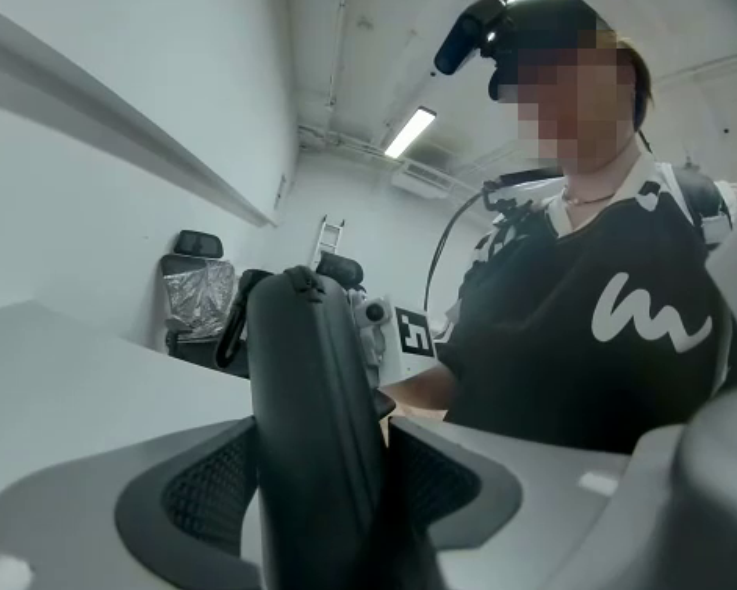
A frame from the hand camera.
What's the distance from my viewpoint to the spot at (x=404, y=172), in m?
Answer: About 3.30 meters
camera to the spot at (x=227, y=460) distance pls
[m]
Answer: About 0.07 meters
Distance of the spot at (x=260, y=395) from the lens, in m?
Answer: About 0.09 meters
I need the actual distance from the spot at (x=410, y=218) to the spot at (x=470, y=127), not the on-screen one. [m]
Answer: About 1.83 meters
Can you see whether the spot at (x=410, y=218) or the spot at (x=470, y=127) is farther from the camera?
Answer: The spot at (x=410, y=218)
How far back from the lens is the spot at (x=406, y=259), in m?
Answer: About 3.99 meters
